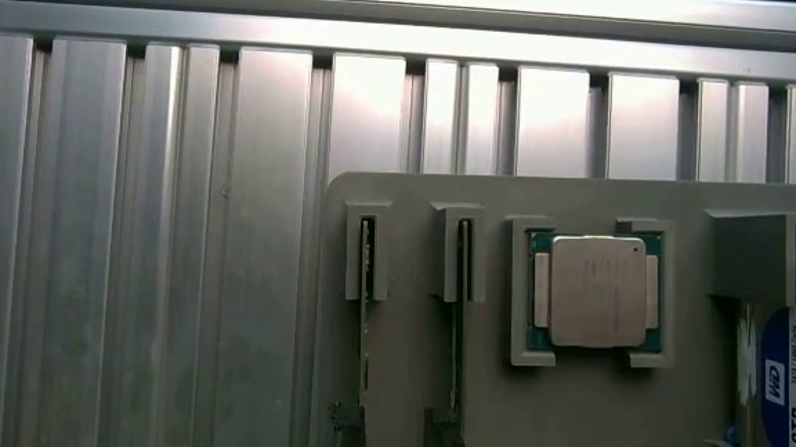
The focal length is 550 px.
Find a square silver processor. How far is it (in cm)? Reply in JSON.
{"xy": [597, 272], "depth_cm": 20.9}
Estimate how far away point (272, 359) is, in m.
0.23
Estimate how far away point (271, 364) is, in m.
0.23
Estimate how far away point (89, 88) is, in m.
0.23
